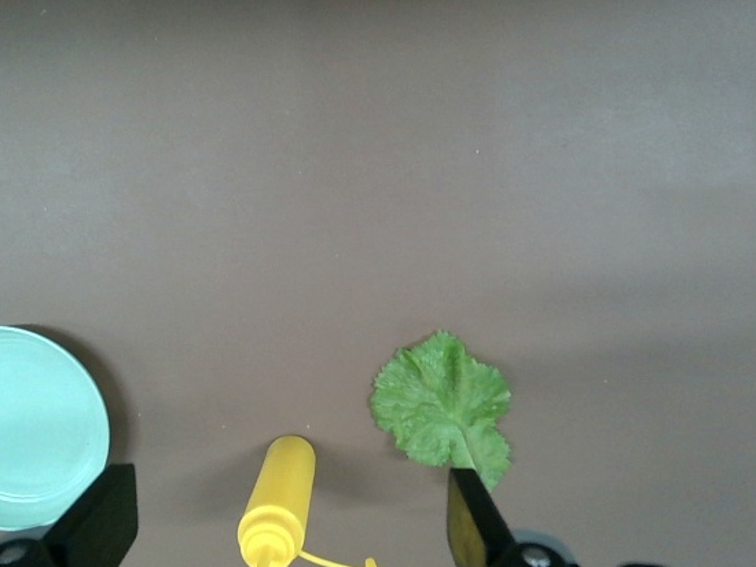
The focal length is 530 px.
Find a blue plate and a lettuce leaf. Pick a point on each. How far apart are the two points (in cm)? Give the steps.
Blue plate: pixel (3, 420), depth ~ 51.1 cm
Lettuce leaf: pixel (440, 401), depth ~ 49.0 cm
Offset in the image plane ~ 41.9 cm
Depth offset = 51.1 - 49.0 = 2.1 cm
Total distance = sqrt(offset in the image plane**2 + depth offset**2) = sqrt(41.9**2 + 2.1**2) = 42.0 cm
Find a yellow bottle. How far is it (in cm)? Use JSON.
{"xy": [271, 530], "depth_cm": 36.4}
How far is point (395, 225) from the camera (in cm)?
48.3
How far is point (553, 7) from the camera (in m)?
0.46
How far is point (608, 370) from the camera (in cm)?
49.3
